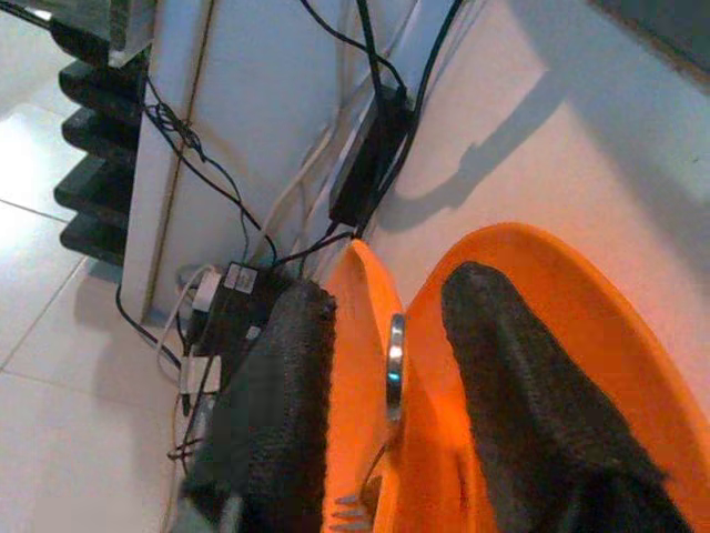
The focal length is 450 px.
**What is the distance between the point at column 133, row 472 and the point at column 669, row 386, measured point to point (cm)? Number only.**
62.7

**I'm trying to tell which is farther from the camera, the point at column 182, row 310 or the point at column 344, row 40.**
point at column 182, row 310

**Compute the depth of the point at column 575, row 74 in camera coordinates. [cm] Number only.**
19.7

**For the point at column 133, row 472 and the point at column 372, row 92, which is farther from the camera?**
point at column 133, row 472

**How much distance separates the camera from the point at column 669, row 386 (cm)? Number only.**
9.7

